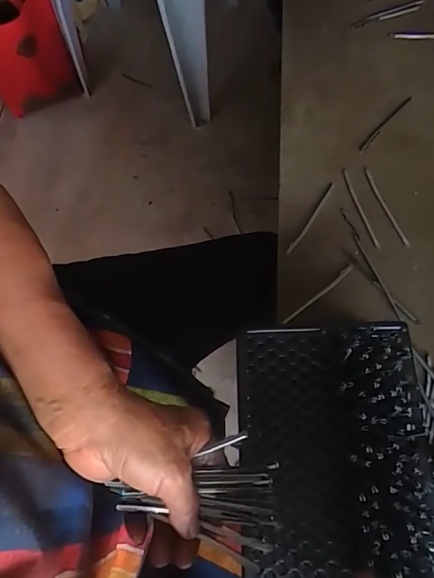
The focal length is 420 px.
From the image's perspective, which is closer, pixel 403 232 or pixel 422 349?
pixel 422 349

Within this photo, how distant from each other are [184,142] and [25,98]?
0.432 meters

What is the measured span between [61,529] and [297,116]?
50.3cm

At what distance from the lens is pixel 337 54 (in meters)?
0.565

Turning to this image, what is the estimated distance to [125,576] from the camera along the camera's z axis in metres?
0.364

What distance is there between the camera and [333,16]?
60.4 centimetres

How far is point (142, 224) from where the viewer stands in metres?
1.106

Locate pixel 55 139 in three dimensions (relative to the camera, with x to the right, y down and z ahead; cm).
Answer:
(-43.0, -39.8, 111.0)

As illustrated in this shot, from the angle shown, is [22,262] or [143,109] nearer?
[22,262]

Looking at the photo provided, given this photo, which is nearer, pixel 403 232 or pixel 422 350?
pixel 422 350

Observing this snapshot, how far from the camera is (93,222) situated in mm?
1106

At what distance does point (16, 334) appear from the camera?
0.871ft

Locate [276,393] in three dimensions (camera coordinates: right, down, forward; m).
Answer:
(0.049, 0.086, 0.345)

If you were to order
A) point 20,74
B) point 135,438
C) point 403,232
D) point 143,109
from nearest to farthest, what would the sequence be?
point 135,438 → point 403,232 → point 20,74 → point 143,109

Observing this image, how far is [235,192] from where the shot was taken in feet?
3.534

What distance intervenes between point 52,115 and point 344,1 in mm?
822

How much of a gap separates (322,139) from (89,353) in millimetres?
407

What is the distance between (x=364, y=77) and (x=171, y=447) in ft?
1.732

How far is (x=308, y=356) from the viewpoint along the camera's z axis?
355 mm

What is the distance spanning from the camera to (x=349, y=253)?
1.552 feet

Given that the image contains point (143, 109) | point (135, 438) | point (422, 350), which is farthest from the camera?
point (143, 109)

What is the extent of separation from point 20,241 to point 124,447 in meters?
0.151

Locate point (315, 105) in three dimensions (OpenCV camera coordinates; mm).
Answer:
(128, -238, 542)
